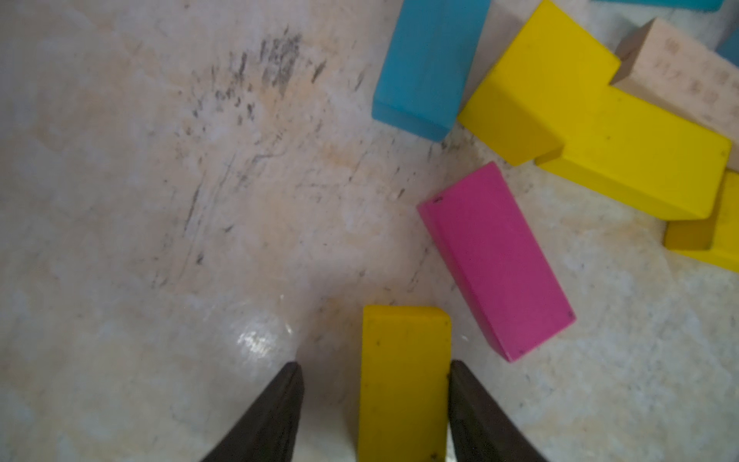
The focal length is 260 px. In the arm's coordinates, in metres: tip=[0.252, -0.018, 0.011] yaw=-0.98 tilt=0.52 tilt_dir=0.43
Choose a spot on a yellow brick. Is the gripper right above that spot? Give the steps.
Yellow brick: at (403, 344)
Spot straight below the gripper: (373, 375)
Gap right in the image ≈ 0.009 m
Gap up in the image ≈ 0.015 m
Image right, in the arm's axes = (cos(yaw), sin(yaw)) = (cos(-0.98), sin(-0.98)) = (0.557, -0.830)
Image up, in the arm's axes = (-sin(yaw), cos(yaw)) = (0.830, 0.557)
Move = gap right × image right + gap up × image up = 0.009 × (0.557, -0.830) + 0.015 × (0.830, 0.557) = (0.017, 0.001) m
New position = tip + move = (0.252, -0.018) + (0.017, 0.001) = (0.269, -0.017) m
Distance to move = √(0.017² + 0.001²) = 0.017 m
Lined up (within 0.02 m)? 0.017 < 0.02, so yes
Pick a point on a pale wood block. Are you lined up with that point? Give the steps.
Pale wood block: at (680, 75)
Spot straight below the gripper: (373, 375)
Gap right in the image ≈ 0.112 m
Gap up in the image ≈ 0.103 m
Image right, in the arm's axes = (cos(yaw), sin(yaw)) = (cos(-0.98), sin(-0.98)) = (0.557, -0.830)
Image up, in the arm's axes = (-sin(yaw), cos(yaw)) = (0.830, 0.557)
Move = gap right × image right + gap up × image up = 0.112 × (0.557, -0.830) + 0.103 × (0.830, 0.557) = (0.148, -0.036) m
New position = tip + move = (0.252, -0.018) + (0.148, -0.036) = (0.400, -0.054) m
Distance to move = √(0.148² + (-0.036)²) = 0.152 m
Lined up (within 0.02 m)? 0.152 ≥ 0.02, so no
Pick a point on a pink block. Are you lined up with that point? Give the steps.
Pink block: at (495, 260)
Spot straight below the gripper: (373, 375)
Gap right in the image ≈ 0.040 m
Gap up in the image ≈ 0.040 m
Image right, in the arm's axes = (cos(yaw), sin(yaw)) = (cos(-0.98), sin(-0.98)) = (0.557, -0.830)
Image up, in the arm's axes = (-sin(yaw), cos(yaw)) = (0.830, 0.557)
Move = gap right × image right + gap up × image up = 0.040 × (0.557, -0.830) + 0.040 × (0.830, 0.557) = (0.055, -0.011) m
New position = tip + move = (0.252, -0.018) + (0.055, -0.011) = (0.307, -0.029) m
Distance to move = √(0.055² + (-0.011)²) = 0.056 m
Lined up (within 0.02 m)? 0.056 ≥ 0.02, so no
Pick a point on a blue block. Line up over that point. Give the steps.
Blue block: at (428, 64)
Spot straight below the gripper: (373, 375)
Gap right in the image ≈ 0.018 m
Gap up in the image ≈ 0.102 m
Image right, in the arm's axes = (cos(yaw), sin(yaw)) = (cos(-0.98), sin(-0.98)) = (0.557, -0.830)
Image up, in the arm's axes = (-sin(yaw), cos(yaw)) = (0.830, 0.557)
Move = gap right × image right + gap up × image up = 0.018 × (0.557, -0.830) + 0.102 × (0.830, 0.557) = (0.095, 0.042) m
New position = tip + move = (0.252, -0.018) + (0.095, 0.042) = (0.347, 0.024) m
Distance to move = √(0.095² + 0.042²) = 0.104 m
Already lined up (within 0.02 m)? 0.104 ≥ 0.02, so no
